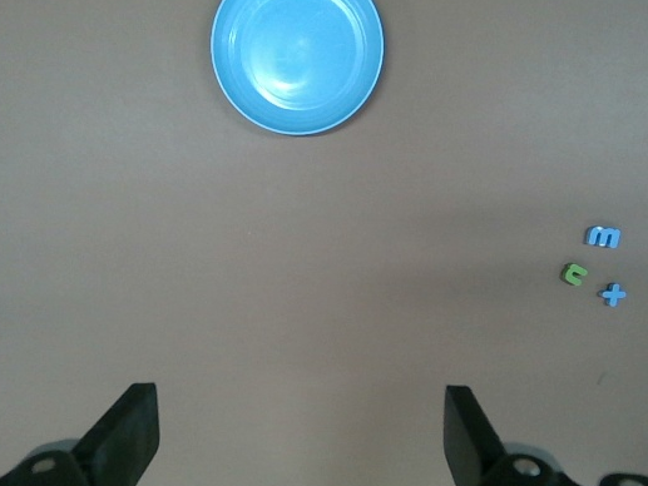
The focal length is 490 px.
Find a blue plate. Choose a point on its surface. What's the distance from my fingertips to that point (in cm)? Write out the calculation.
Where the fingertips would meet: pixel (300, 413), depth ≈ 16.4 cm
Blue plate: pixel (297, 29), depth ≈ 57.7 cm
Forward = object depth - fingertip depth = 57.7 - 16.4 = 41.3 cm
Right of the fingertips ≈ -3.0 cm
Down from the fingertips ≈ -30.1 cm
Straight-line distance = √(forward² + right² + down²) = √(41.3² + (-3.0)² + (-30.1)²) = 51.2 cm
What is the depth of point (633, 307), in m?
0.627
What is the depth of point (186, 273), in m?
0.623
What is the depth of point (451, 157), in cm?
60.1
